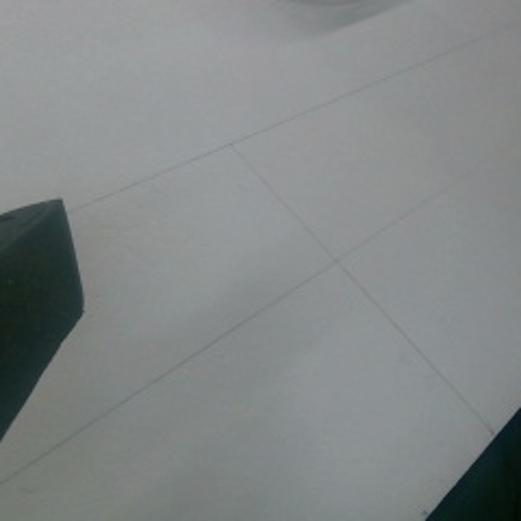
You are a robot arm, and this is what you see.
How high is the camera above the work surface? 7.7 in
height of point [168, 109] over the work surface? 0.0 in
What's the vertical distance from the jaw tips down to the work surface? 4.3 in
